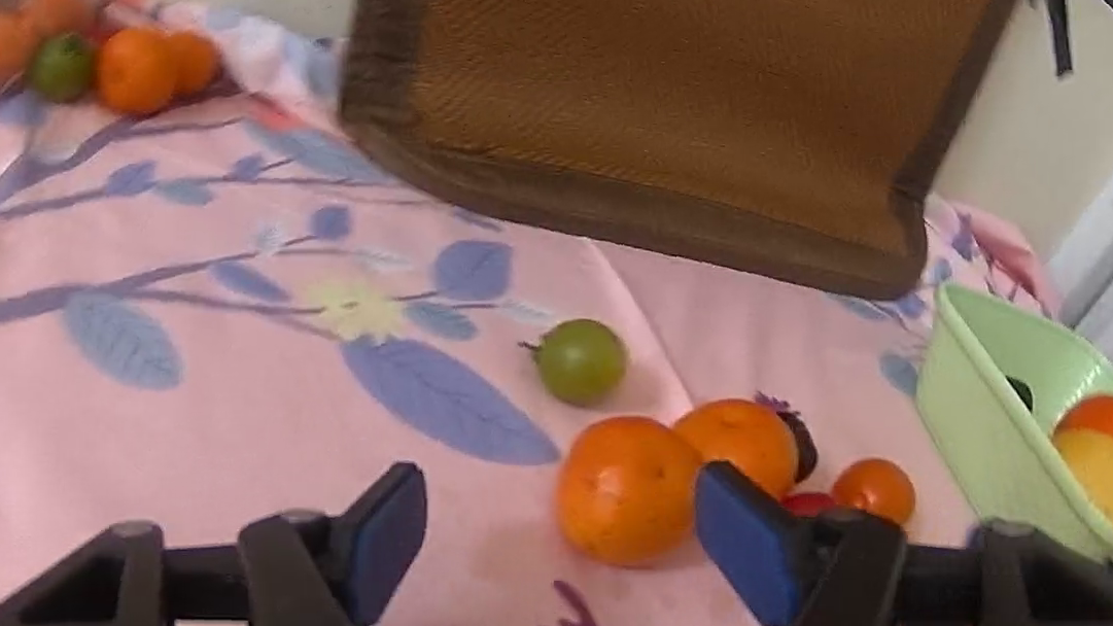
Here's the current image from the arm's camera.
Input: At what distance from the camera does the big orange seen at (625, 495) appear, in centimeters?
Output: 18.1 centimeters
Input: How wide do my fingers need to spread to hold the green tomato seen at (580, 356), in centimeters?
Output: 2.6 centimeters
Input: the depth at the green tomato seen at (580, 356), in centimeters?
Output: 23.2 centimeters
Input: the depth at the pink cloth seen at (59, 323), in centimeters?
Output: 17.4 centimeters
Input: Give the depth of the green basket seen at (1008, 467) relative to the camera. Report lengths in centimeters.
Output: 26.6 centimeters
